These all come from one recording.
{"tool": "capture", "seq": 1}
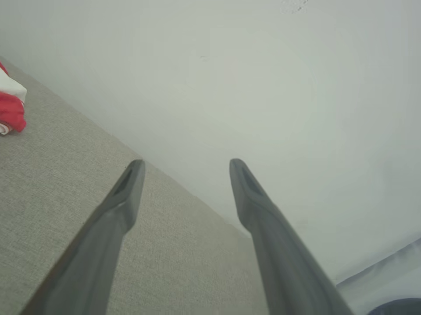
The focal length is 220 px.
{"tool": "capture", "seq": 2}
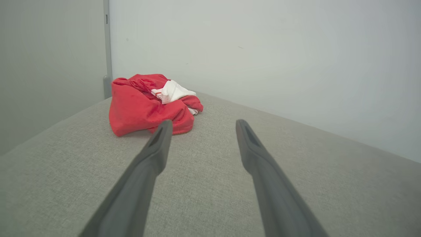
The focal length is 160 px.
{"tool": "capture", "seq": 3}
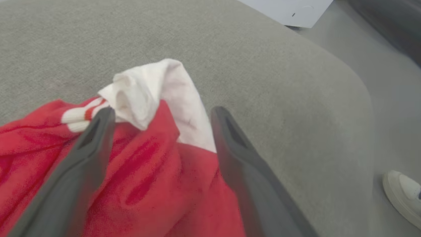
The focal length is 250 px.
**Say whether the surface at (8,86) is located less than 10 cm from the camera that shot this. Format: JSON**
{"answer": false}

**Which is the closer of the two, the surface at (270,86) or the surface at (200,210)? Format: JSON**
{"answer": "surface at (200,210)"}

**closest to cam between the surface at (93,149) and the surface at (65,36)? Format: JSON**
{"answer": "surface at (93,149)"}

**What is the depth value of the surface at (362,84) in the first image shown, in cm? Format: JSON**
{"answer_cm": 63.5}

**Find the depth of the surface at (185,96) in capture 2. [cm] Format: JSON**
{"answer_cm": 37.5}

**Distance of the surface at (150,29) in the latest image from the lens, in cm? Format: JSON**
{"answer_cm": 31.2}

